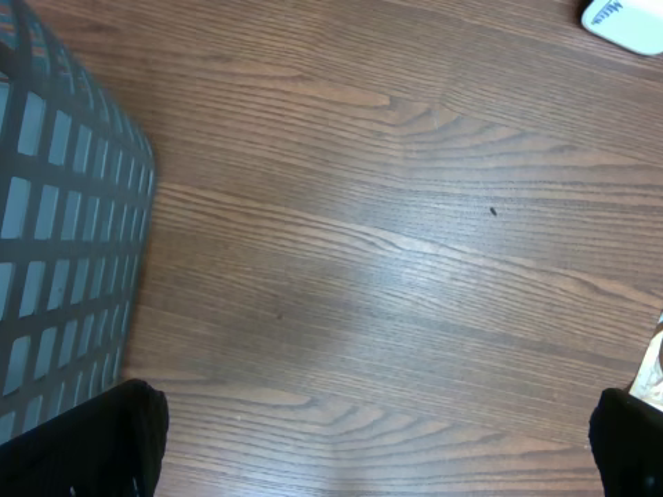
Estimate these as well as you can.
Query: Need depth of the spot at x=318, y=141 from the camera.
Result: 40.7 cm
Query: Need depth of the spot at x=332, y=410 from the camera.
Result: 40.4 cm
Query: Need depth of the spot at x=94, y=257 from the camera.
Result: 30.0 cm
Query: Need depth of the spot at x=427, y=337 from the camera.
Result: 40.4 cm
